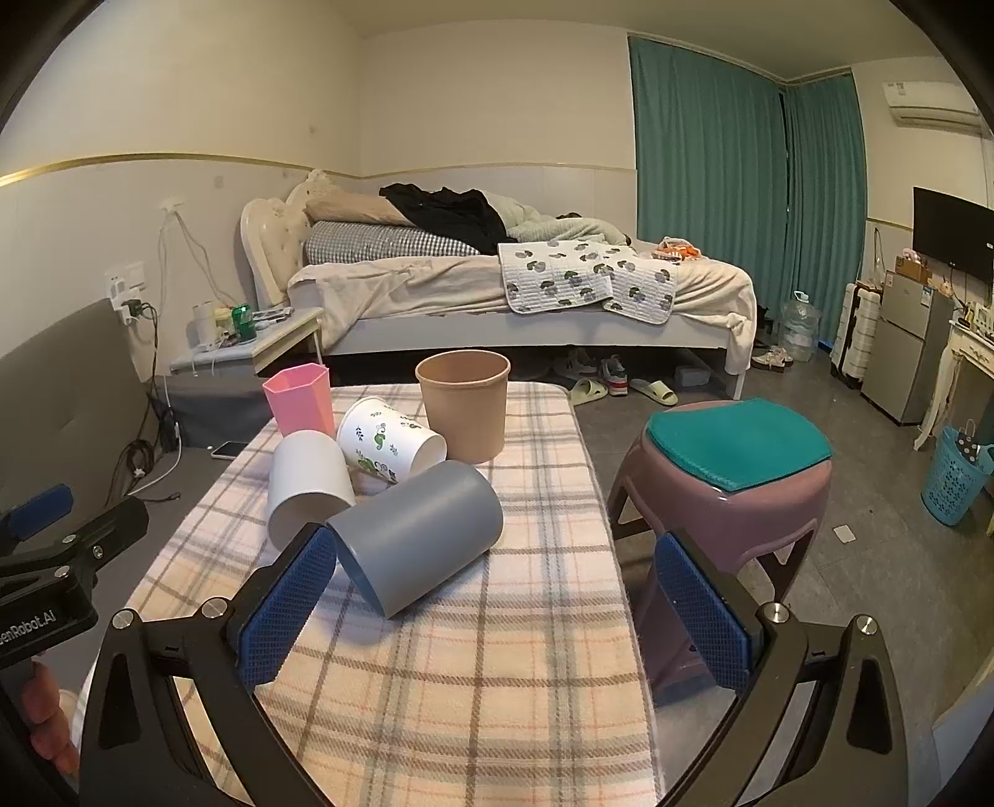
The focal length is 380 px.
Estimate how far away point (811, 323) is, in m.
1.887
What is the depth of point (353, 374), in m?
1.595
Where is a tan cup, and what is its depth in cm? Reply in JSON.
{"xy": [465, 409], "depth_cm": 33.2}
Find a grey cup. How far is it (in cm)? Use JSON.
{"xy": [422, 533], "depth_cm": 21.1}
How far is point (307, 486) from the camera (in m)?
0.226
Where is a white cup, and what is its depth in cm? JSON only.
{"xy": [308, 478], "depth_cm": 23.5}
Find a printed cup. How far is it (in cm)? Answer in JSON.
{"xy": [389, 439], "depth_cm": 30.7}
